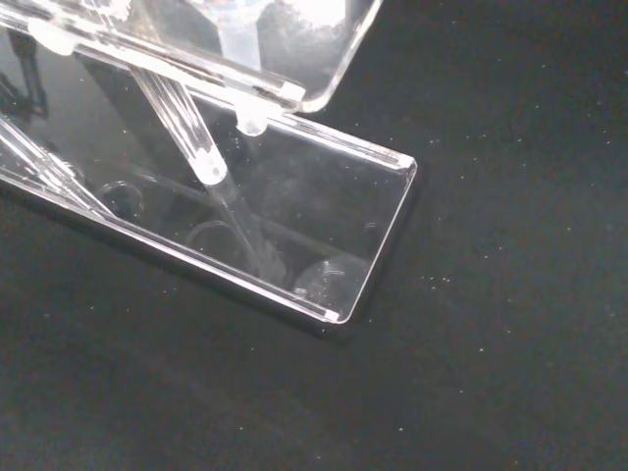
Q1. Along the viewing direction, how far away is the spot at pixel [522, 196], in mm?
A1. approx. 301 millimeters

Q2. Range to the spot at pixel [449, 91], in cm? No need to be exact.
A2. approx. 33 centimeters

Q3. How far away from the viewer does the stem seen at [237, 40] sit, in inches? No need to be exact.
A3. approx. 5 inches

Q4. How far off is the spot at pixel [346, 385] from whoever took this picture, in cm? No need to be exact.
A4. approx. 27 centimeters

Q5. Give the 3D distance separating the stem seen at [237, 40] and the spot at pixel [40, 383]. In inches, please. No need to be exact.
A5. approx. 9 inches

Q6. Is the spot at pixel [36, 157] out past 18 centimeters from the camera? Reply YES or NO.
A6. YES

